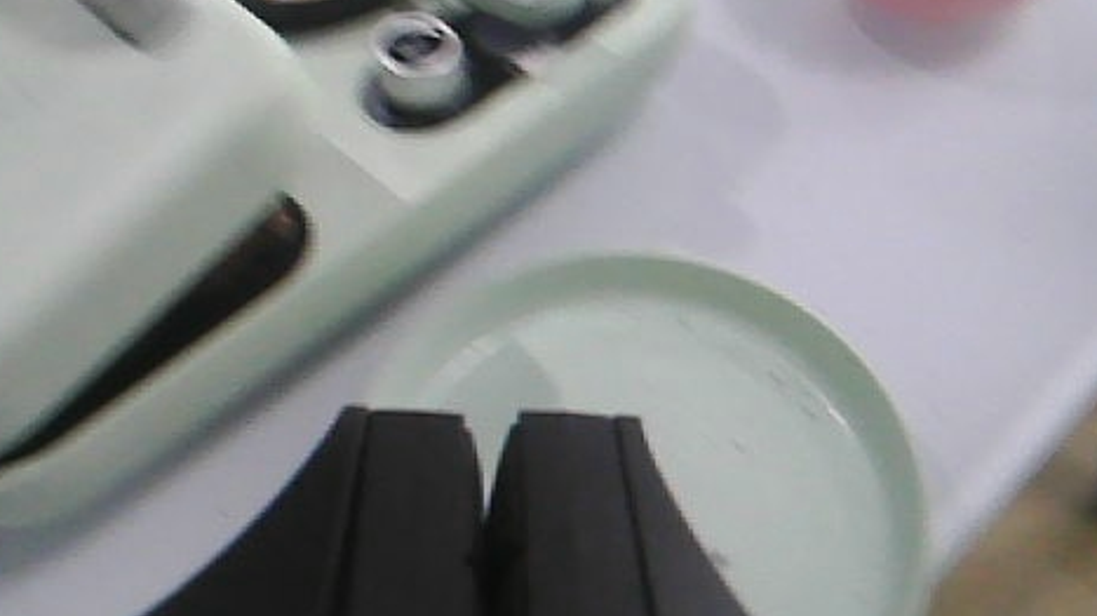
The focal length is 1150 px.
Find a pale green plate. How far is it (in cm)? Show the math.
Position in the image: (781, 447)
Endpoints: (486, 287), (927, 588)
Size in the image = sqrt((927 - 486)**2 + (588 - 287)**2) = 534 px
Physical size ~ 17.8 cm
Distance = focal length * physical size / size in the image = 1150 * 17.8 / 534 = 38.3 cm
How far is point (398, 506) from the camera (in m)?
0.096
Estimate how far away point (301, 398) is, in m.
0.429
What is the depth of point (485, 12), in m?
0.471
